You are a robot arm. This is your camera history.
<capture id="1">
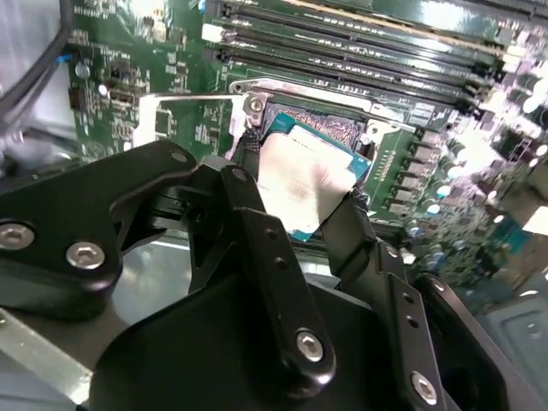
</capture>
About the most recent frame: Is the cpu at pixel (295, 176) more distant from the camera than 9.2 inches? nope
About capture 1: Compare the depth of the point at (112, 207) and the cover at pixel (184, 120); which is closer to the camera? the point at (112, 207)
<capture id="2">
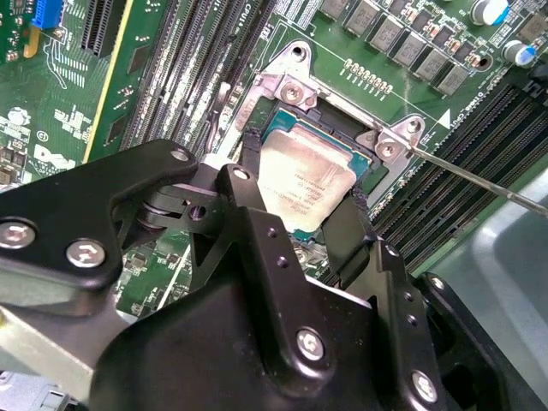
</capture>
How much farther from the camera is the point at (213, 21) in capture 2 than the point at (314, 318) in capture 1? 2.1 inches
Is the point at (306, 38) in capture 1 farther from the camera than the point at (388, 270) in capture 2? yep
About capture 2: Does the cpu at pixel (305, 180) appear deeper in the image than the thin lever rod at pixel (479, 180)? yep
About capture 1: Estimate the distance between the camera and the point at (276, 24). about 6.7 inches
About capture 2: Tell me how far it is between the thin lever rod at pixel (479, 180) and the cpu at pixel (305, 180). about 2.6 inches
